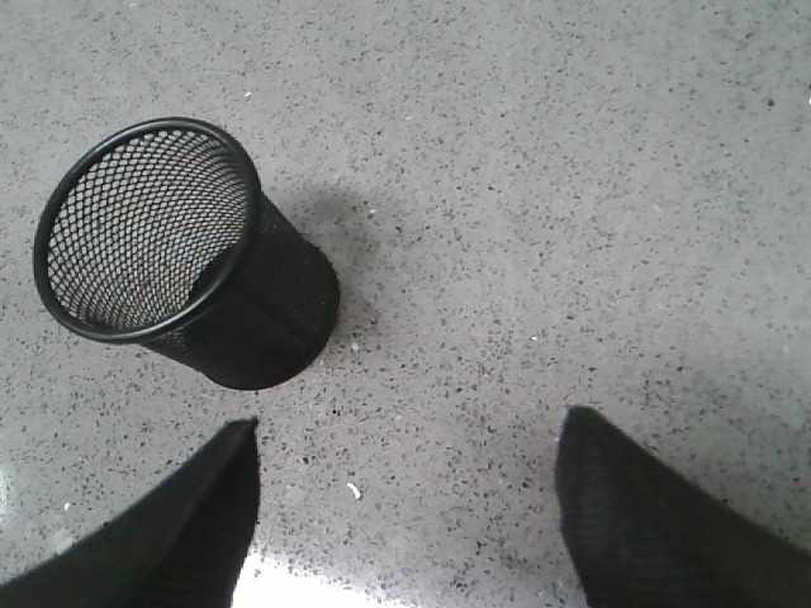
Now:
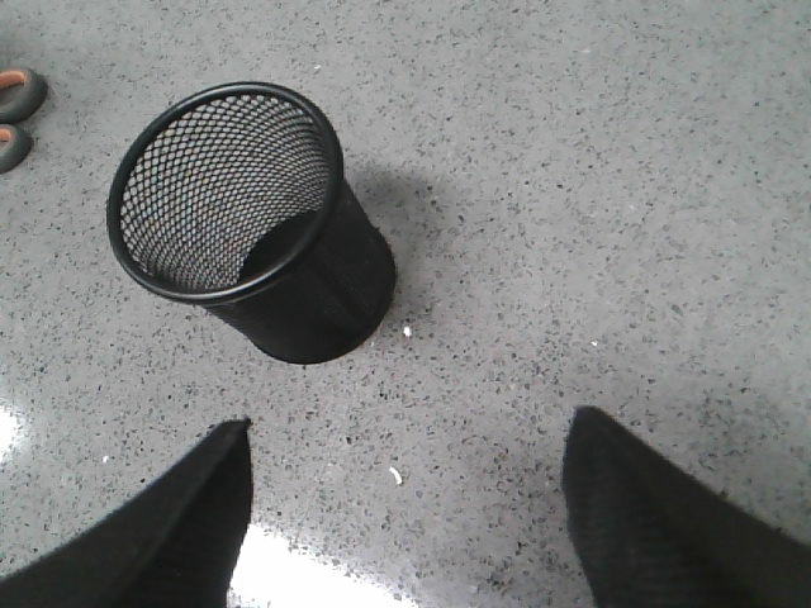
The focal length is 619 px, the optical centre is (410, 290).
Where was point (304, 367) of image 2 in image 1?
[257, 393]
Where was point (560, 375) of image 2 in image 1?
[505, 373]
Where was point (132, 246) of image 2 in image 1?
[61, 292]
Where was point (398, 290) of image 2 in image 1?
[343, 306]
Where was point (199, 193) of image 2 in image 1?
[131, 231]
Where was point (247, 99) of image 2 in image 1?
[165, 135]
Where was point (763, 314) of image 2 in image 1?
[693, 293]
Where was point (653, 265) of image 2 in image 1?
[584, 256]
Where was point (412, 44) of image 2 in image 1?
[338, 63]
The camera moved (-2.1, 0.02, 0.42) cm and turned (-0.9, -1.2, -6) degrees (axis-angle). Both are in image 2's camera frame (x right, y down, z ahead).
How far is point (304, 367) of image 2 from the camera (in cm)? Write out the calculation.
Match in image 1: (257, 393)
Lens distortion: small
Without the rotation = (257, 393) rotated by (0.9, 1.2, 6) degrees = (262, 367)
Disparity in x = 262 − 304 = -42 px
Pixels from centre = 262 − 410 = -148 px
Depth = (focal length × move right − pixels from centre × move ahead) / disparity = (619 × (-2.1) − (-148) × 0.42) / (-42) = (-1299.9 − (-62.16)) / (-42) = -1237.74 / (-42) = 29.5 cm
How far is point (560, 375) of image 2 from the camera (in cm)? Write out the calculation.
Match in image 1: (505, 373)
Lens distortion: small
Without the rotation = (505, 373) rotated by (0.9, 1.2, 6) degrees = (509, 374)
Disparity in x = 509 − 560 = -51 px
Pixels from centre = 509 − 410 = 99 px
Depth = (focal length × move right − pixels from centre × move ahead) / disparity = (619 × (-2.1) − 99 × 0.42) / (-51) = (-1299.9 − 41.58) / (-51) = -1341.48 / (-51) = 26.3 cm
